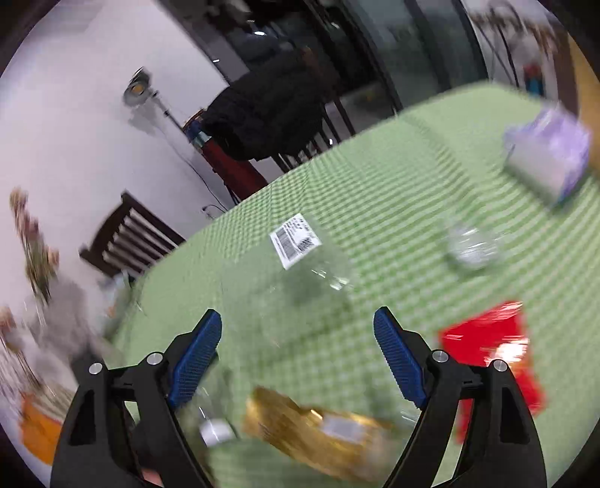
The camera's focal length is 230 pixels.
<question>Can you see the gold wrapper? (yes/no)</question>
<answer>yes</answer>
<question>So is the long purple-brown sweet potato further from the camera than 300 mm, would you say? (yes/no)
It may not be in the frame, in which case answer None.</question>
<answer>None</answer>
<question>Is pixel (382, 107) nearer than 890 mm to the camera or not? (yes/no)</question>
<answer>no</answer>
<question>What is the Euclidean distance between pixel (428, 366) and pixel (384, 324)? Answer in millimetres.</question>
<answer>about 34 mm</answer>
